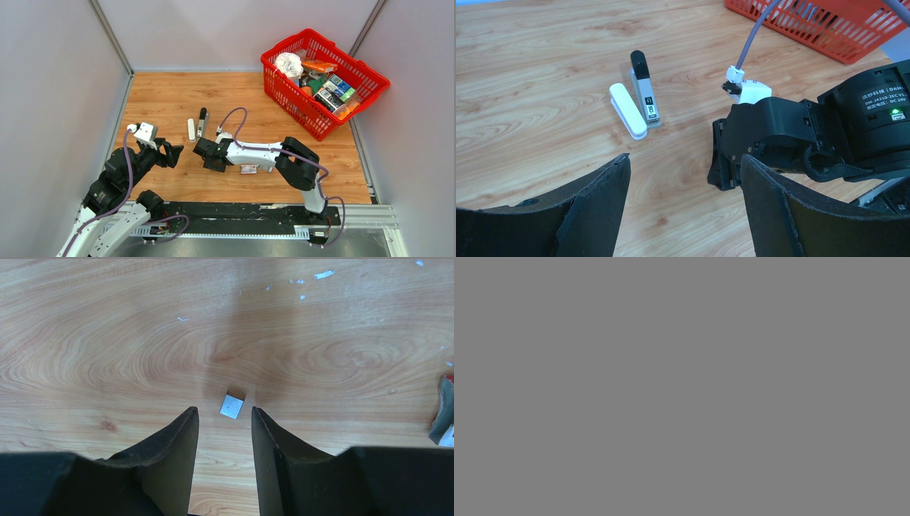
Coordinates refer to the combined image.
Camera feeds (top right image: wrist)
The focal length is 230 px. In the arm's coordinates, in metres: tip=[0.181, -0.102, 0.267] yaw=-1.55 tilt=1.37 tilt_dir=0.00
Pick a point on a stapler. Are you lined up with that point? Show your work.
Stapler: pixel (645, 91)
Where the gripper would land if lowered vertically: (664, 214)
Gap right in the picture ≈ -0.050 m
Gap up in the picture ≈ 0.207 m
Picture right, in the arm's axes = (cos(yaw), sin(yaw)) = (cos(-1.55), sin(-1.55)) = (0.021, -1.000)
Picture up, in the arm's axes = (-sin(yaw), cos(yaw)) = (1.000, 0.021)
Move = gap right * picture right + gap up * picture up = -0.050 * (0.021, -1.000) + 0.207 * (1.000, 0.021) = (0.206, 0.054) m
New position = tip + move = (0.181, -0.102) + (0.206, 0.054) = (0.387, -0.048) m
Distance to move = sqrt(0.206^2 + 0.054^2) = 0.213 m
Lined up (within 0.02 m)? 0.213 >= 0.02, so no
